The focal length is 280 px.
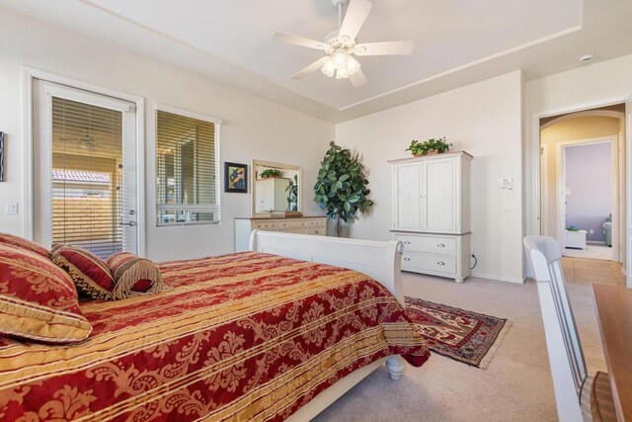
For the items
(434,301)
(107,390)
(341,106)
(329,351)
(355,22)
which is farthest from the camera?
(341,106)

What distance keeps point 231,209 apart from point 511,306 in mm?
3651

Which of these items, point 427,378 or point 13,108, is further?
point 13,108

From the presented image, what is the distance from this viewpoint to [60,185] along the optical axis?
2838 mm

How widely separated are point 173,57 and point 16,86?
148 cm

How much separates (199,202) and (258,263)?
229 centimetres

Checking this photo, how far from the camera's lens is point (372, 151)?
17.5 feet

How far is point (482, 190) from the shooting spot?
13.4ft

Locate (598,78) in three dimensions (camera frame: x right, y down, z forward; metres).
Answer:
(3.55, -1.66, 3.53)

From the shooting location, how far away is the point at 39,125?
2.71 meters

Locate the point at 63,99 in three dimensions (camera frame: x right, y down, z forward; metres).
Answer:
(-2.56, -1.13, 2.85)

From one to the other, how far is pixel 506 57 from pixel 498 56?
0.10 meters

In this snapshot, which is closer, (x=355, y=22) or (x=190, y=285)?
(x=190, y=285)

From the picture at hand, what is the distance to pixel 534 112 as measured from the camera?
3.96 meters

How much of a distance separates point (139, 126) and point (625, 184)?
5862mm

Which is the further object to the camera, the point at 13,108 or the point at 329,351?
the point at 13,108

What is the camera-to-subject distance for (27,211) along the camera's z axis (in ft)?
8.54

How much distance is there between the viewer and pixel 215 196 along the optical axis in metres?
4.03

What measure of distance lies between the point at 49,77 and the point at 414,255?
473cm

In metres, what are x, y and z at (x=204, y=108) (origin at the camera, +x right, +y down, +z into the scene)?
(-1.53, -1.42, 3.88)

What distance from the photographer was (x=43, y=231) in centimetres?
273

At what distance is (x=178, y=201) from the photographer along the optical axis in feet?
12.0

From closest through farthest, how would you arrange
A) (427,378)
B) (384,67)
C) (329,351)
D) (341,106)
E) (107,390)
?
(107,390), (329,351), (427,378), (384,67), (341,106)
